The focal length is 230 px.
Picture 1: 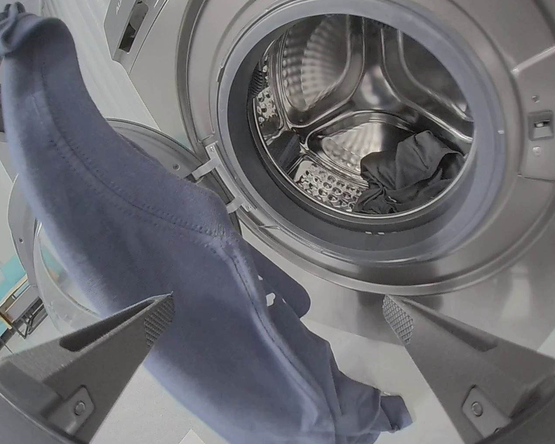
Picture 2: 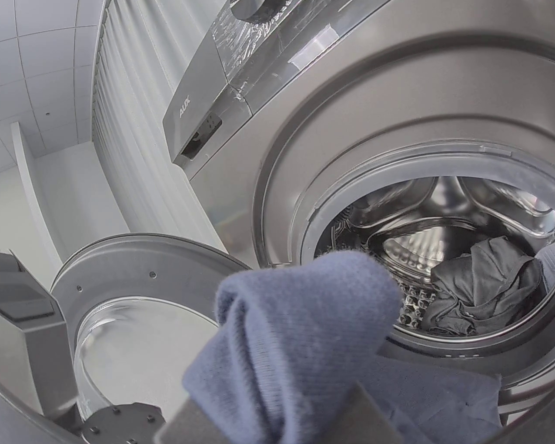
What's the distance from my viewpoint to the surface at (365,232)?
54.8 centimetres or so.
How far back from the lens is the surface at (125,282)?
I'd say 27.2 centimetres.
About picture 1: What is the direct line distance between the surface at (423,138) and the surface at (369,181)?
Just about 13.5 centimetres.
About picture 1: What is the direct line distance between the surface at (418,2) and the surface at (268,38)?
They're about 13.3 centimetres apart.
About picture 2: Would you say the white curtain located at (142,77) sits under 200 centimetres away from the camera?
yes
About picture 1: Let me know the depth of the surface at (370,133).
Approximately 46.1 centimetres.
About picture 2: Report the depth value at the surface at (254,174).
It's 24.9 centimetres away.
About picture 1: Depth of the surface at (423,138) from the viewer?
Looks like 35.0 centimetres.
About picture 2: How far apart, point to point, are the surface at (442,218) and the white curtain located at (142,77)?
approx 182.8 centimetres
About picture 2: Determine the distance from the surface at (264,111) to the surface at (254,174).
I'd say 7.6 centimetres.
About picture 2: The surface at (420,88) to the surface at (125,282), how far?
Best guess: 38.0 centimetres.
